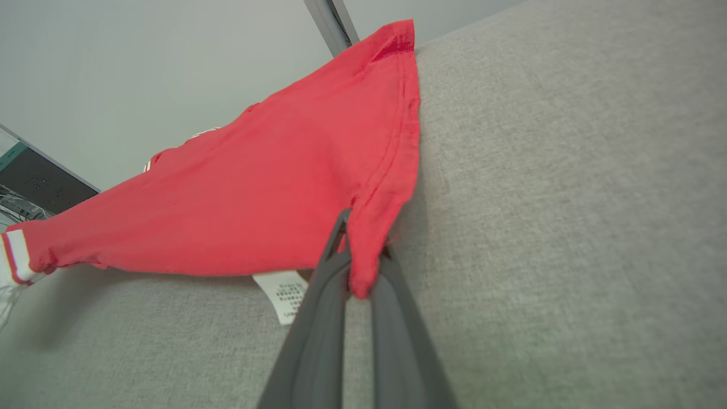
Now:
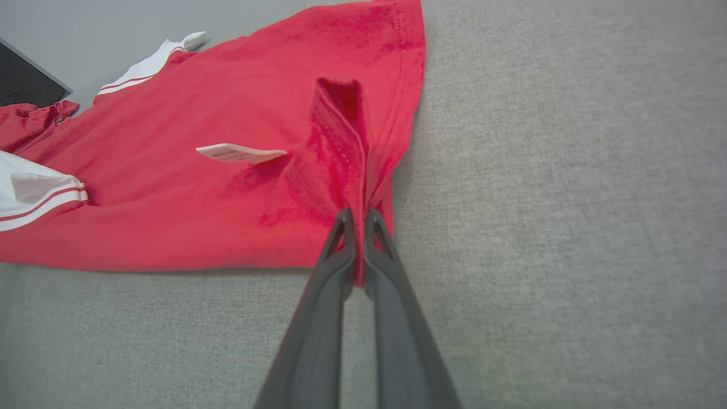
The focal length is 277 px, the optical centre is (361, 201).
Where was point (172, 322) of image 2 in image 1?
out of view
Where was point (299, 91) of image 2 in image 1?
[278, 227]
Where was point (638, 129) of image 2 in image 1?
out of view
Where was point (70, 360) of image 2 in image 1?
out of view
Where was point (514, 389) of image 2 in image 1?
out of view
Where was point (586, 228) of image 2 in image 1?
out of view
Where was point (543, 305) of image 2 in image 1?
out of view
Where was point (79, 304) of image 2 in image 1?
out of view
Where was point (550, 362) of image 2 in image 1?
out of view
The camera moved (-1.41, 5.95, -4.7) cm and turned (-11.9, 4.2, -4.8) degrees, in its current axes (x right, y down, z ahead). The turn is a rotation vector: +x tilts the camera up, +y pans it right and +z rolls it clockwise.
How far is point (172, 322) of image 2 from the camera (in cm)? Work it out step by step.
Match in image 1: out of view, so can't triangulate
Estimated depth ≈ 16.2 cm
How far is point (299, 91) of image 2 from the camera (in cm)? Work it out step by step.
Match in image 1: (278, 227)
Lens distortion: small
With the camera's turn undone = (278, 227) rotated by (11.9, -4.2, 4.8) degrees = (255, 161)
Shift in y = 161 - 91 = 70 px
Pixels from centre = 161 - 201 = -40 px
Depth = (focal length * move down - pixels from centre * move ahead) / shift = (277 * 5.95 - (-40) * (-4.7)) / 70 = (1648.15 - 188) / 70 = 1460.15 / 70 = 20.9 cm
